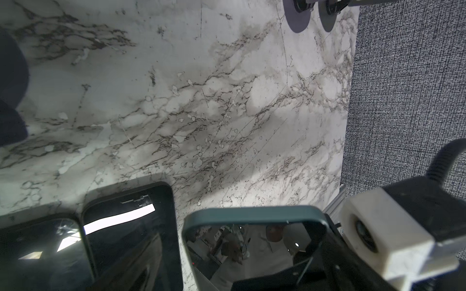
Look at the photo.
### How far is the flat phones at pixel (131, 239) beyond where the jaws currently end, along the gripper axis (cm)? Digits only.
4

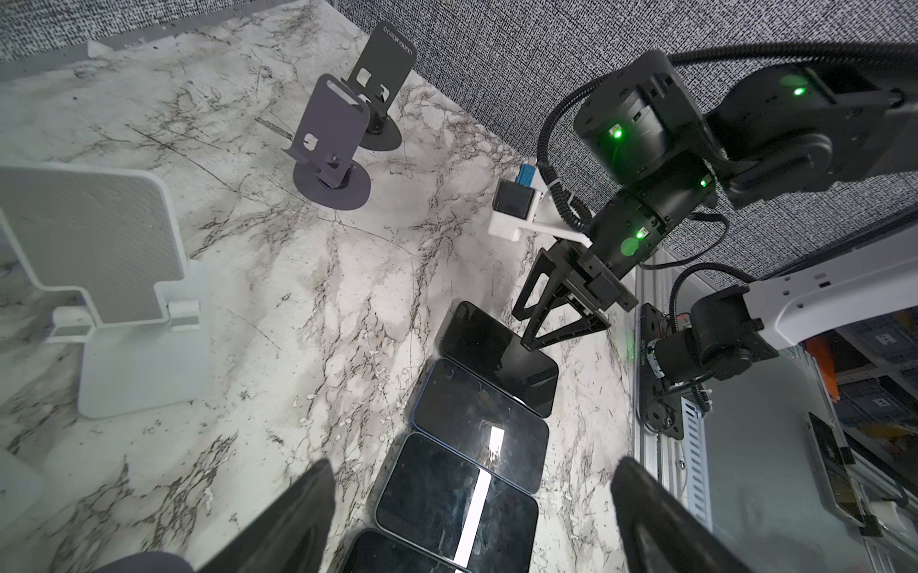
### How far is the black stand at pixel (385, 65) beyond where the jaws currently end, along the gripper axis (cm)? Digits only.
39

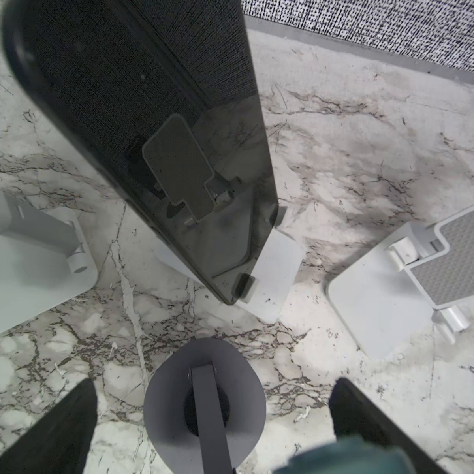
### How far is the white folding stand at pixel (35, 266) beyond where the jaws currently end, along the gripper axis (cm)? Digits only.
11

